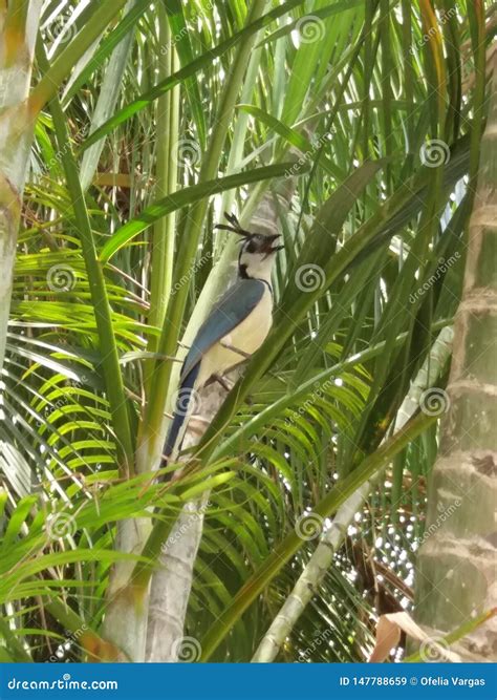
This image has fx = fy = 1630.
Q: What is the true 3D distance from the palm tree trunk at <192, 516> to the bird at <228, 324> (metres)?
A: Best guess: 0.35 m.
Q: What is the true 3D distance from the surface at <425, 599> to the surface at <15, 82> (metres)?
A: Best guess: 0.75 m.
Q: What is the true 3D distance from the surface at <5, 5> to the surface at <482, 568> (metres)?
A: Best guess: 0.84 m.
